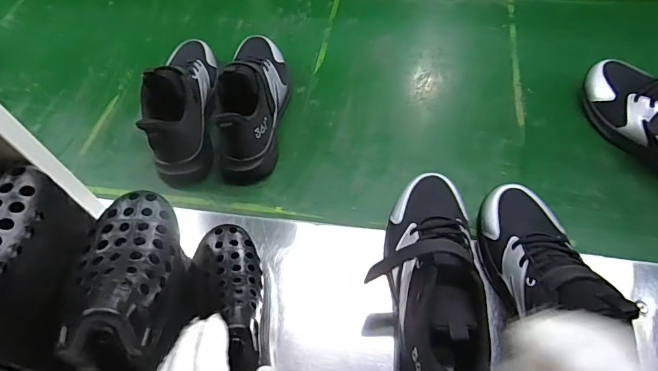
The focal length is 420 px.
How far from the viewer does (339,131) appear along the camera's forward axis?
65.7cm

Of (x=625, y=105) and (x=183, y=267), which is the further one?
(x=625, y=105)

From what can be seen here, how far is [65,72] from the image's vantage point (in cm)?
77.5

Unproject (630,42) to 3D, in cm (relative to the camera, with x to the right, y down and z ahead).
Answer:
(53.0, -25.1, 71.4)

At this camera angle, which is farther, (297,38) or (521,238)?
(297,38)

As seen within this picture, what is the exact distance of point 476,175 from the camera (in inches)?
23.03

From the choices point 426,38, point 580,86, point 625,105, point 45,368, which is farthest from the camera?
point 426,38

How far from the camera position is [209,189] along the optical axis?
61.7 cm

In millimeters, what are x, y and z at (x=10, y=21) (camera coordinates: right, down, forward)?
(-660, -339, 873)

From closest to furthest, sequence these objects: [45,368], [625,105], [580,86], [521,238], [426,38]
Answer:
[45,368], [521,238], [625,105], [580,86], [426,38]

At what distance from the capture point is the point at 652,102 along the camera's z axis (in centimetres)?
55.5

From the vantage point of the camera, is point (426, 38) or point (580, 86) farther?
point (426, 38)

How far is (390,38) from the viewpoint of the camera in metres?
0.765

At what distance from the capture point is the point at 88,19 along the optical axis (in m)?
0.849

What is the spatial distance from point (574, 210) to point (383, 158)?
0.267 m

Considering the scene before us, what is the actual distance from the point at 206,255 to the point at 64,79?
0.535m

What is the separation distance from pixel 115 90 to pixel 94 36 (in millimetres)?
170

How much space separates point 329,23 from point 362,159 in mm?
330

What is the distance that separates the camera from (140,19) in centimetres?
83.3

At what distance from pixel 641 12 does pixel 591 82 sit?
282mm

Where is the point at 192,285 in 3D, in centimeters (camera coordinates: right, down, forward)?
(-14.2, 10.4, 43.9)

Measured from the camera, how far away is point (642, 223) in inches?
21.50

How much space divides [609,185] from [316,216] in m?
0.413
